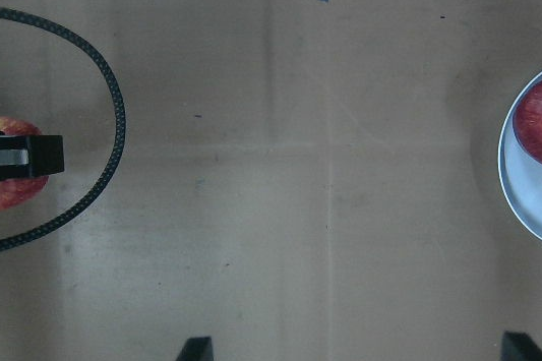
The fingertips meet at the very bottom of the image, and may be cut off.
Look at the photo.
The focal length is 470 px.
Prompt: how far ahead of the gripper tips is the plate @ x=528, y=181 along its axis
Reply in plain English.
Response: The gripper's remaining advance to be level with the plate is 279 millimetres.

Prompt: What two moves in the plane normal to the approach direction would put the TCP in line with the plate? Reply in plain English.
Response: To line the gripper up with the plate, it should move 178 millimetres to the right and 25 millimetres up.

